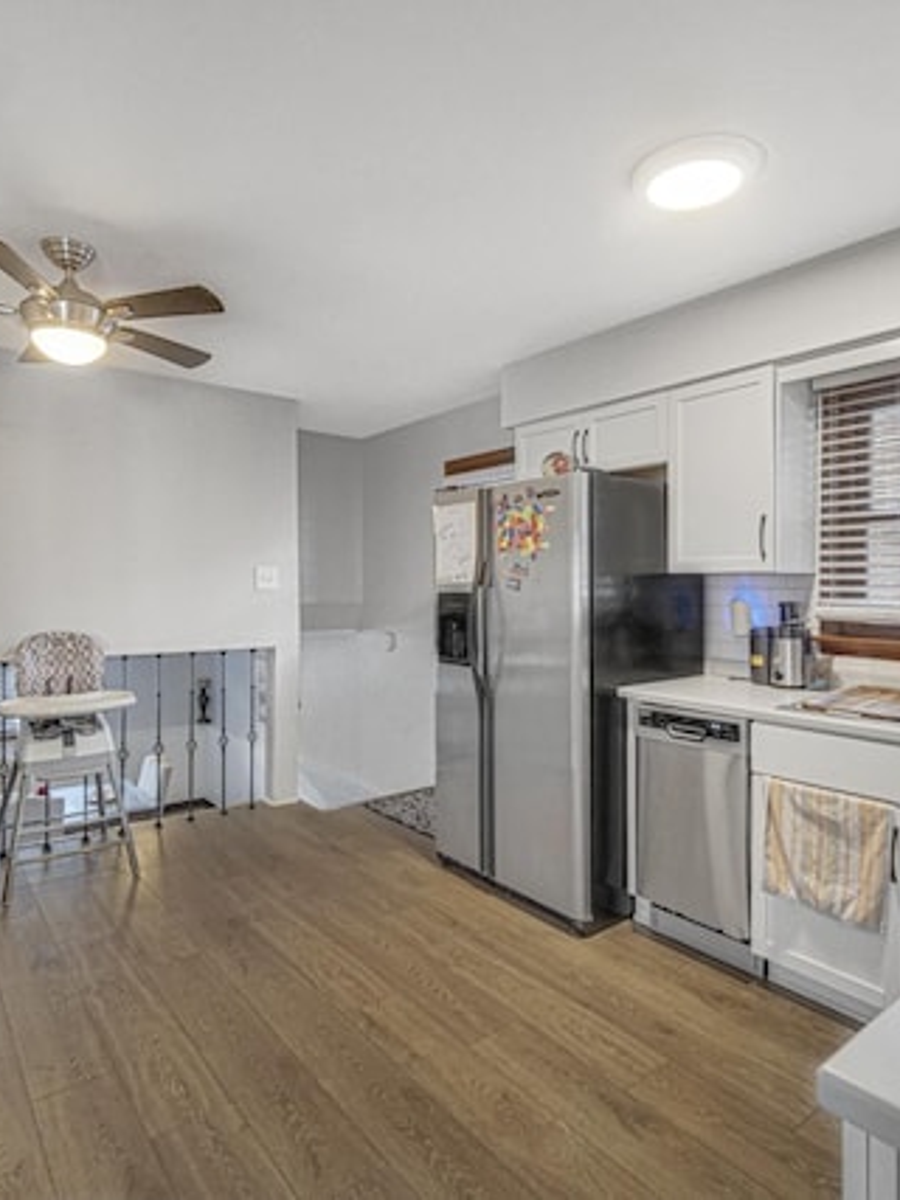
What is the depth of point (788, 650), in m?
2.816
